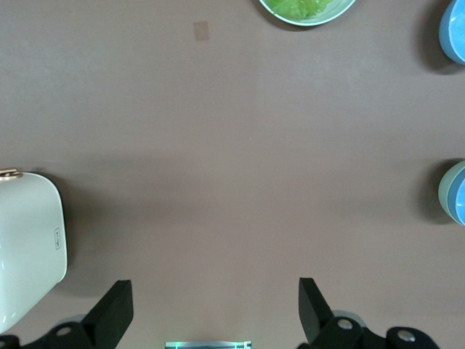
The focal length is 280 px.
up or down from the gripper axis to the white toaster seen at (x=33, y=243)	Down
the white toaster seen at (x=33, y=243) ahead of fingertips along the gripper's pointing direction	29 cm
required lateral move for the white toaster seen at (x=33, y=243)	Left
